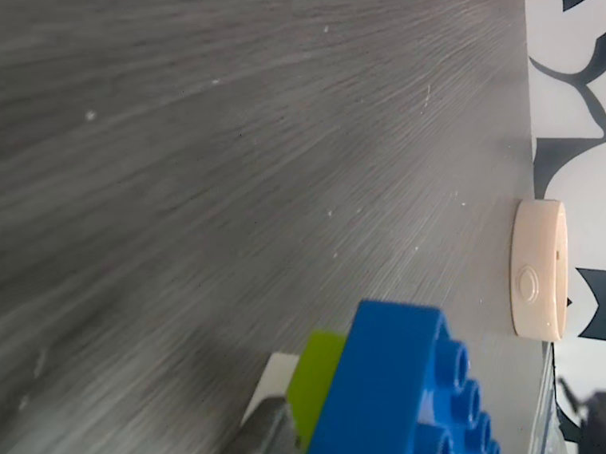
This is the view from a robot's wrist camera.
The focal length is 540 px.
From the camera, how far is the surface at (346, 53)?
Maybe 7.3 in.
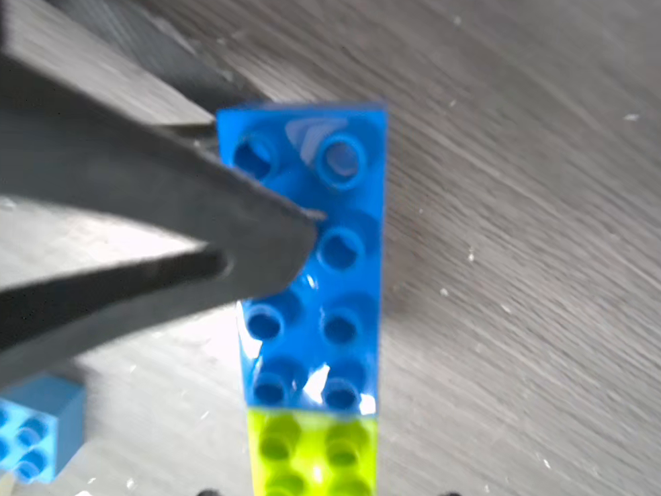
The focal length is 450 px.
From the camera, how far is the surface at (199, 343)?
Maybe 6.9 in.
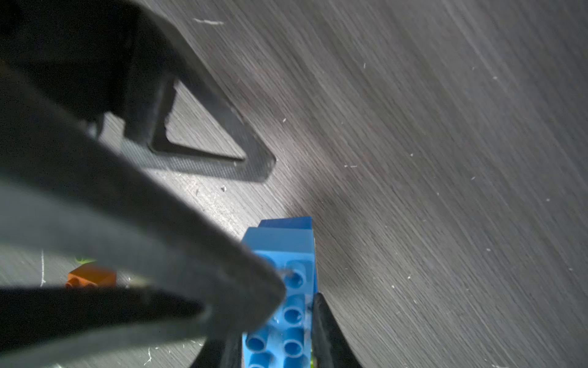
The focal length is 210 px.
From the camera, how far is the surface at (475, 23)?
Maybe 4.9 in.
